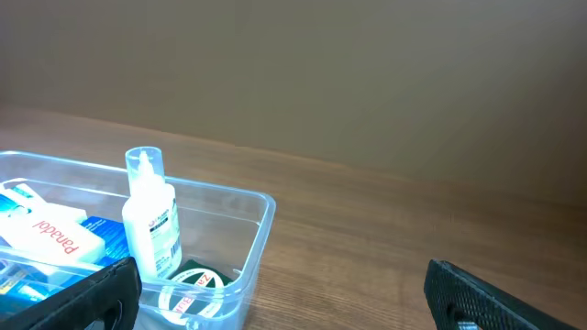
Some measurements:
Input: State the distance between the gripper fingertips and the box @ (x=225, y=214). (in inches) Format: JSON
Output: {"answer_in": 9.2}
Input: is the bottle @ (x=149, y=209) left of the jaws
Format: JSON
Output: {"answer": true}
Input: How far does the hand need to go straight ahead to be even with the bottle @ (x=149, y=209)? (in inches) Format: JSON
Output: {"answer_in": 5.9}
